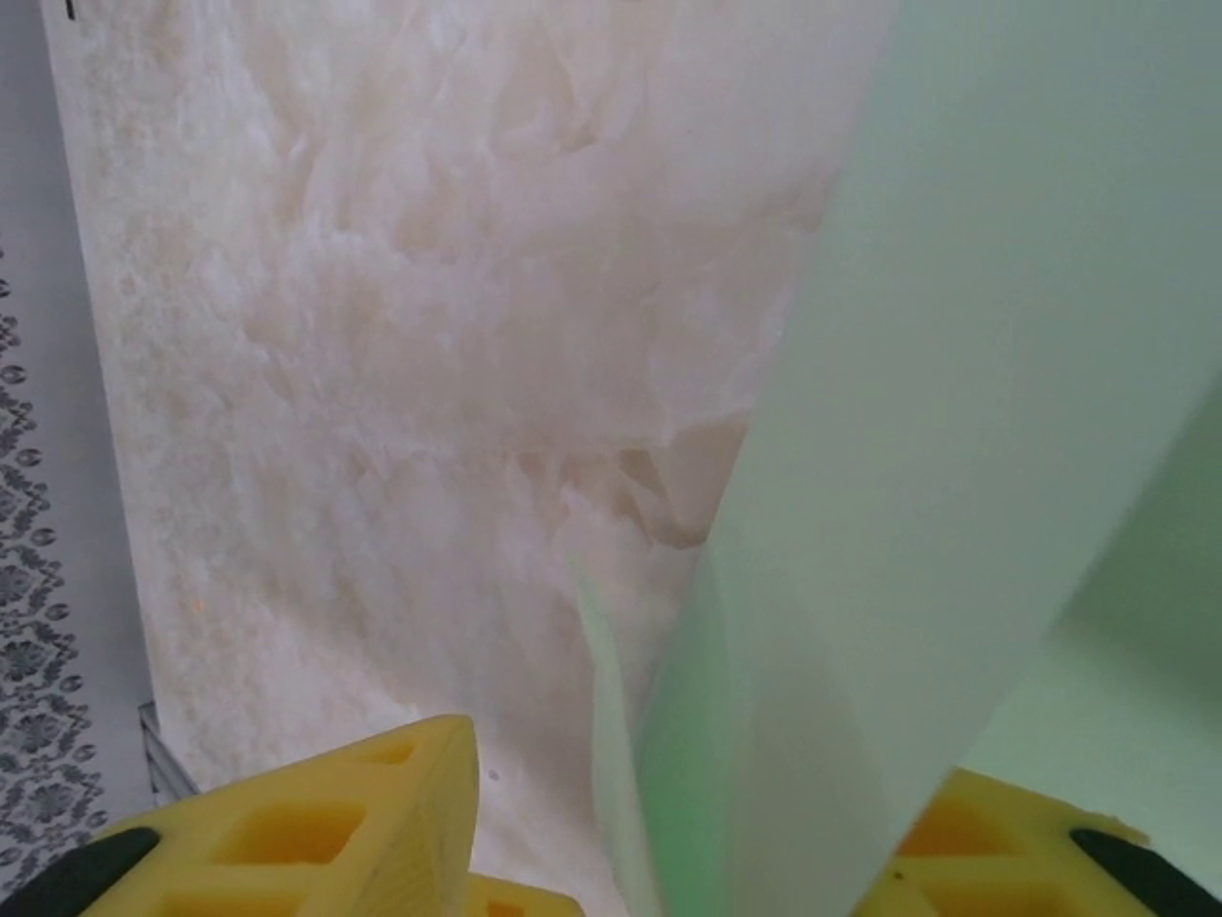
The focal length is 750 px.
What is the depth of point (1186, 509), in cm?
9.5
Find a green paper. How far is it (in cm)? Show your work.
Location: (913, 619)
Endpoints: (765, 394), (1117, 522)
Size in pixels = sqrt((1117 - 765)^2 + (522 - 394)^2) = 375 px
Physical size: about 5.7 cm
Distance = focal length * physical size / size in pixels = 750 * 5.7 / 375 = 11.4 cm
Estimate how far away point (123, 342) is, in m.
0.44
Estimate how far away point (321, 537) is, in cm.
28.3
